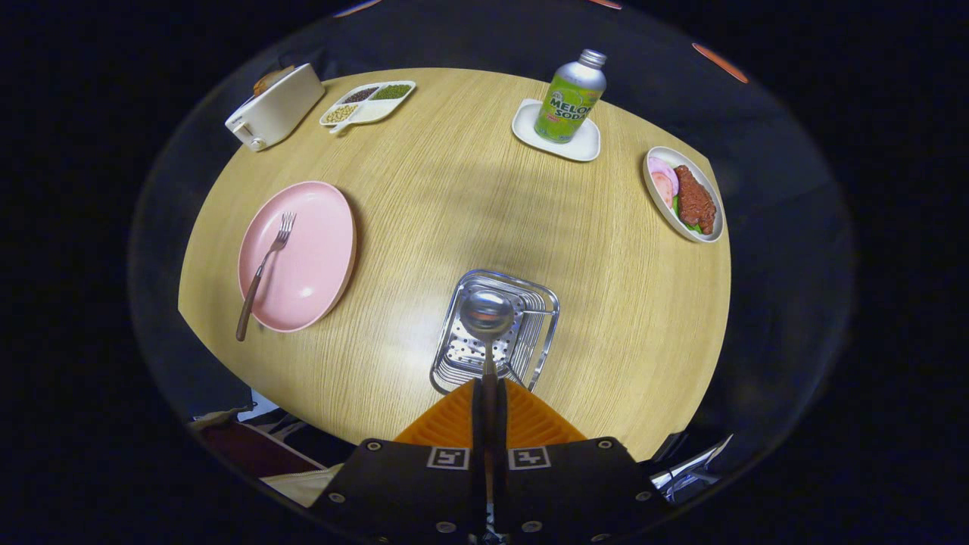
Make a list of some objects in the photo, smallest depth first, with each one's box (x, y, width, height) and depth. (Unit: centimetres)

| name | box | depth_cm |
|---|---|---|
| pink plate | [238, 181, 118, 151] | 23.7 |
| fork with brown handle | [235, 213, 60, 128] | 24.0 |
| silver wire basket | [430, 269, 130, 125] | 25.0 |
| white square plate | [512, 98, 88, 64] | 29.3 |

